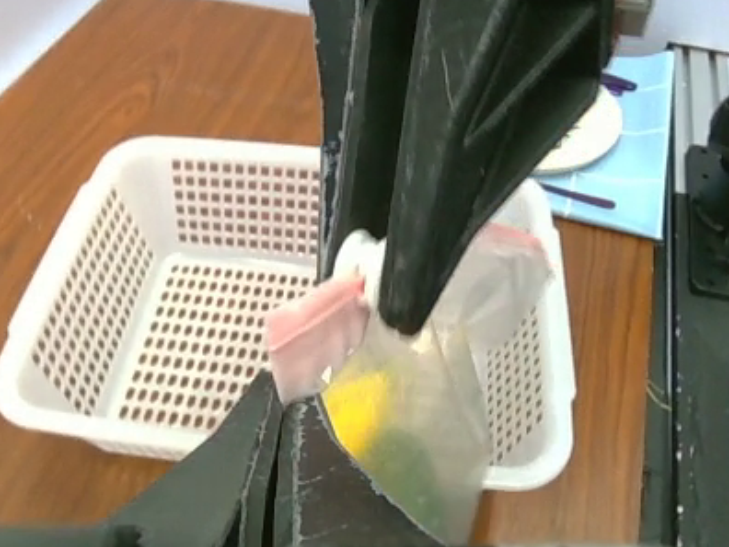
Give me the depth of point 523,207.
A. 54.9 cm
B. 35.5 cm
=> A.
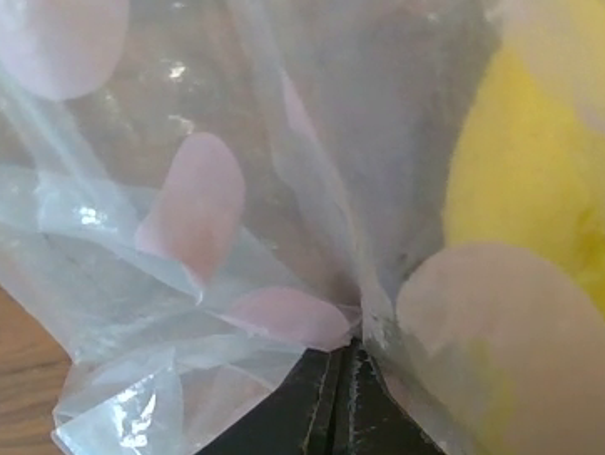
Give me the depth of point 69,362.
A. 10.8 cm
B. 18.8 cm
C. 33.0 cm
=> B.
